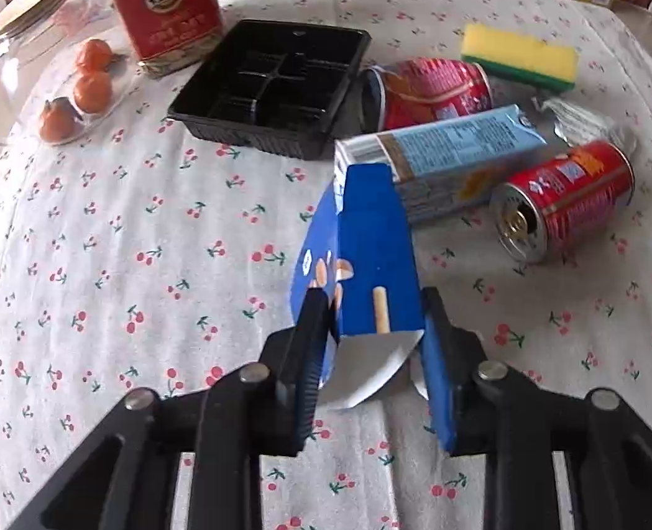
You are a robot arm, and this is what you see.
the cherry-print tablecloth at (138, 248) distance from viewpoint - 0.226 m
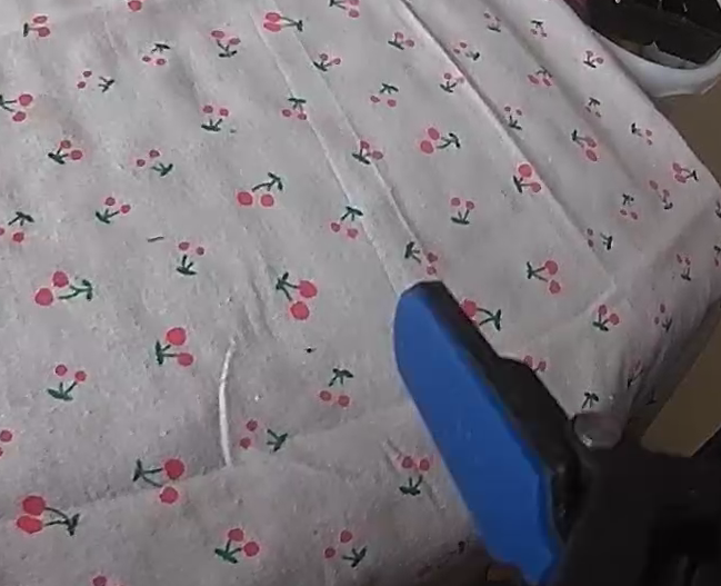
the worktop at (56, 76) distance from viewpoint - 0.239 m
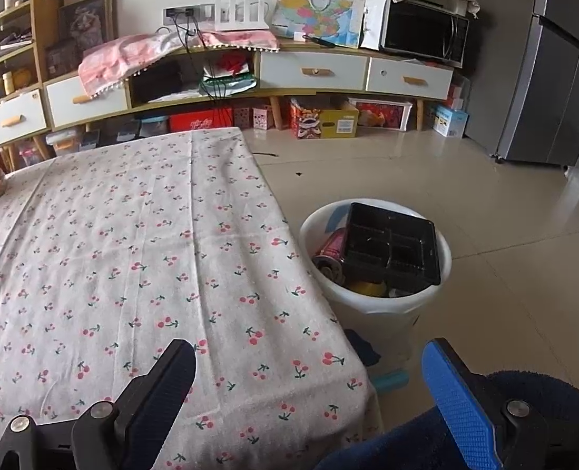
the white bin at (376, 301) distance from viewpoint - 0.308 m
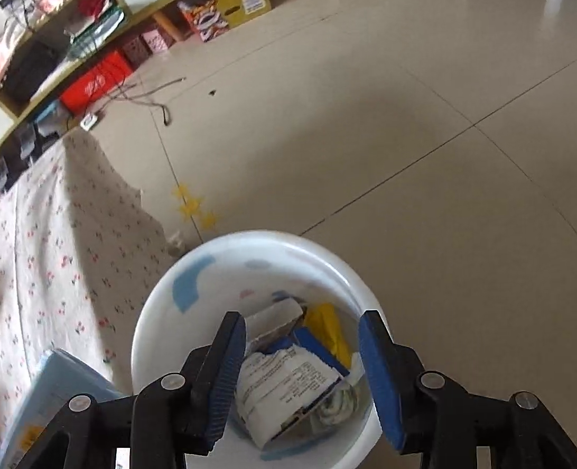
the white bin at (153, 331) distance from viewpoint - 0.231 m
